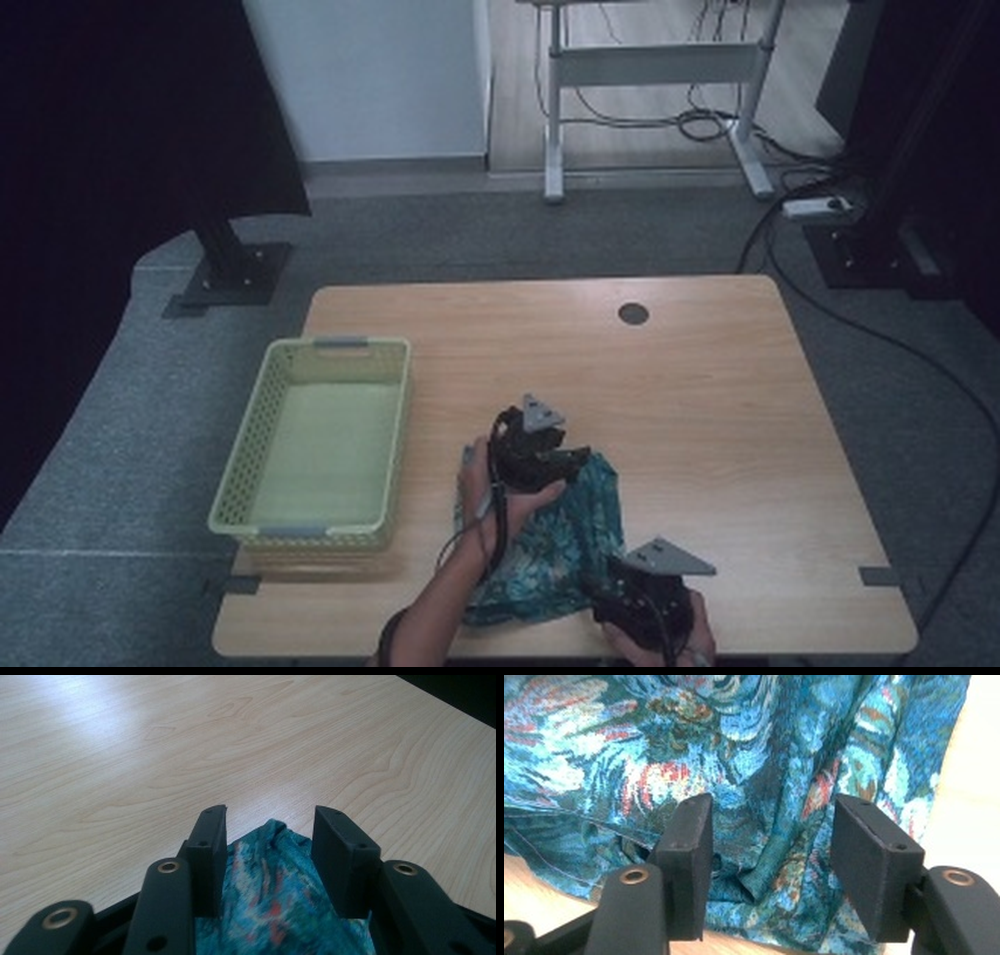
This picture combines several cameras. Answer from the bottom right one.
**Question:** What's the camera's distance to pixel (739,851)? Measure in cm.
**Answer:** Roughly 11.8 centimeters

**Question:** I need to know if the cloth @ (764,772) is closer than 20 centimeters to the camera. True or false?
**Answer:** True

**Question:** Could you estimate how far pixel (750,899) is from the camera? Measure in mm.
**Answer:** Roughly 117 millimeters

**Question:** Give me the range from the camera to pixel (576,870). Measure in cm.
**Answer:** Roughly 13.1 centimeters

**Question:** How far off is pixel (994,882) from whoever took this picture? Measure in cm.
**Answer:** Roughly 10.5 centimeters

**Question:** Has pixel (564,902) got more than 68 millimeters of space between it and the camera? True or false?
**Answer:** True

